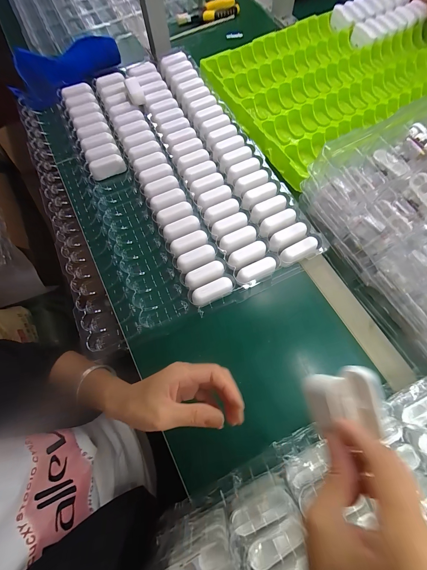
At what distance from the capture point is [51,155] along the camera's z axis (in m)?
0.461

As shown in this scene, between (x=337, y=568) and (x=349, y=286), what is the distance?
316 mm

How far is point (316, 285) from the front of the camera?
0.368 meters

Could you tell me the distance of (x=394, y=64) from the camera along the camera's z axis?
0.472m

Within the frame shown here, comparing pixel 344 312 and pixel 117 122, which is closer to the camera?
pixel 344 312

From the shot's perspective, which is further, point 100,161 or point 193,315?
point 100,161

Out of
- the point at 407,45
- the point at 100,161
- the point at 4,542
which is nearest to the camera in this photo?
the point at 4,542

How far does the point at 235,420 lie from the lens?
0.771 ft

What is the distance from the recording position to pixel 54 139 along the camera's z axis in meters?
0.475

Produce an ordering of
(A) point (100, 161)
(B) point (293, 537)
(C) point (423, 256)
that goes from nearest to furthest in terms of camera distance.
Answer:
(B) point (293, 537) < (C) point (423, 256) < (A) point (100, 161)

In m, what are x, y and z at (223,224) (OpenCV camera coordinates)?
(0.017, -0.098, 0.374)

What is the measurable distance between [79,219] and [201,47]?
64.8cm

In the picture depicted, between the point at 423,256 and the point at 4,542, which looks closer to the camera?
the point at 4,542

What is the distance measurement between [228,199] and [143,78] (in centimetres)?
35.7

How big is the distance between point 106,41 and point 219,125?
361 millimetres

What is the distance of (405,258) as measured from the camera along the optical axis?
32.3 centimetres

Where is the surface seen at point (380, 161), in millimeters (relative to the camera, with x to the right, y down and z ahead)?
(261, -191, 354)

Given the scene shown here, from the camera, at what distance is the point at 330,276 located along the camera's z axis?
0.367m

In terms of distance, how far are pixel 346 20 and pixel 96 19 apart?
624 mm

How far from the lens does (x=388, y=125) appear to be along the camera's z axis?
12.64 inches

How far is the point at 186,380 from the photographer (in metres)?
0.241

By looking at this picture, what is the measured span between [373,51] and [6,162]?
1537mm

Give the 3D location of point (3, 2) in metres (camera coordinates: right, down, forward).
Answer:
(-0.542, -0.727, 0.607)
